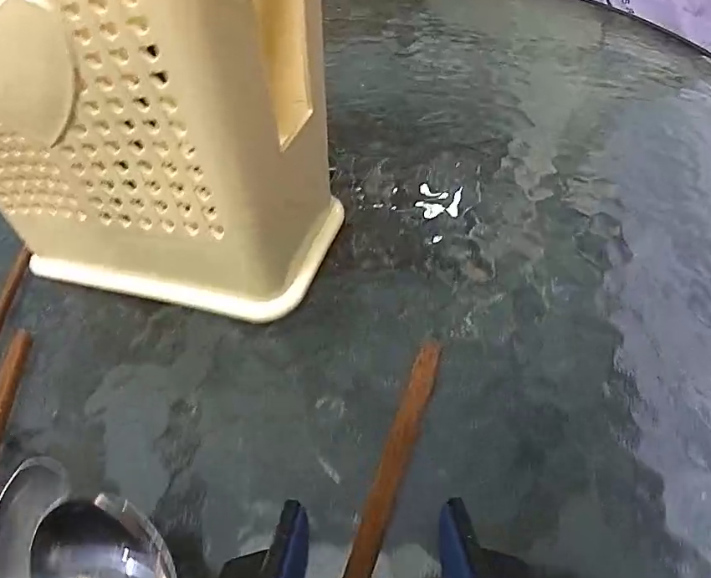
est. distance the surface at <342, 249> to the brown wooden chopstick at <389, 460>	8.5 centimeters
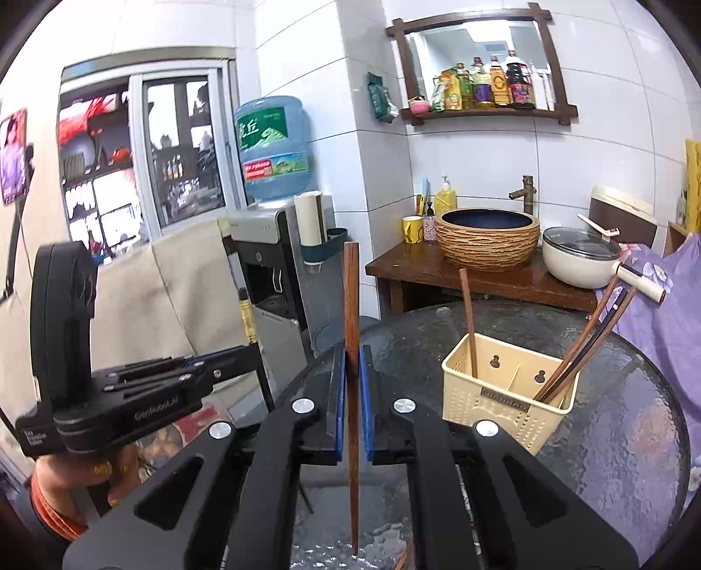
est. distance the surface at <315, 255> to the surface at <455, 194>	68.7 centimeters
